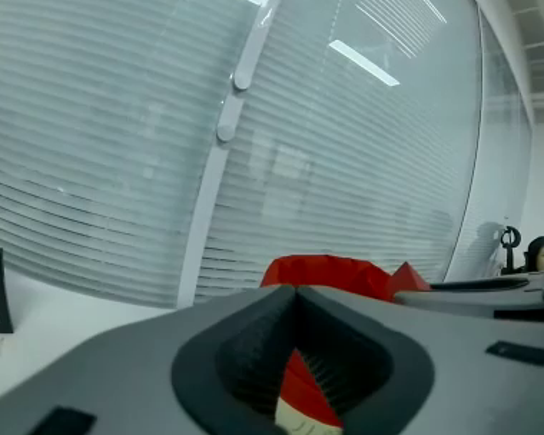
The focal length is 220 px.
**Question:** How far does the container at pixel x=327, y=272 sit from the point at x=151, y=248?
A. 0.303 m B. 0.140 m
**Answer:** A

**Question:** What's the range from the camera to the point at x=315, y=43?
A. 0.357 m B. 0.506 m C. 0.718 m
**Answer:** A

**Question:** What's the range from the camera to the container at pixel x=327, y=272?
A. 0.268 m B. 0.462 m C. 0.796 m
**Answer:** A

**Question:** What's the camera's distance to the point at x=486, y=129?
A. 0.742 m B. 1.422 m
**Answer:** A

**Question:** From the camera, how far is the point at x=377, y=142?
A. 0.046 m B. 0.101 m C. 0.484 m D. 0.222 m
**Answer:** C

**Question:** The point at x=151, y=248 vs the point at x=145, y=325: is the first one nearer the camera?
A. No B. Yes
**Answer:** A

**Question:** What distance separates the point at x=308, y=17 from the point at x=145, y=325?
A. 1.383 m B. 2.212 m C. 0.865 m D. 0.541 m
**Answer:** D

